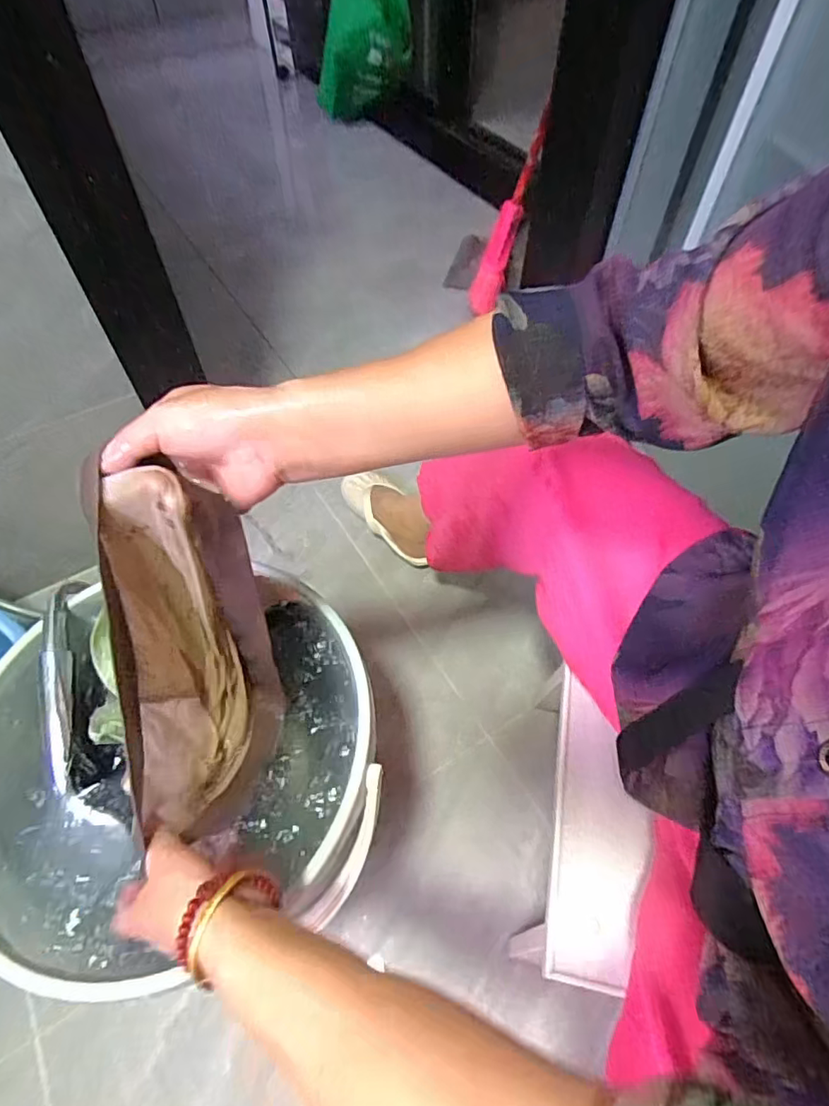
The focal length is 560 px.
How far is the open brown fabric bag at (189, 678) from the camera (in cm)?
38.8
